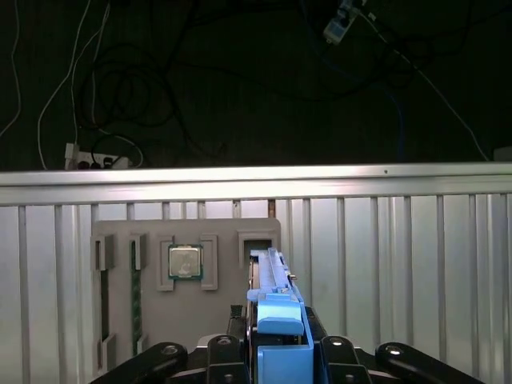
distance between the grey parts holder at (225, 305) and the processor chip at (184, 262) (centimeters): 6.6
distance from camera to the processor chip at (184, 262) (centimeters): 33.7
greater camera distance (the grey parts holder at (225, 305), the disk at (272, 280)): grey parts holder
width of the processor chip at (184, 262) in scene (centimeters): 3.6
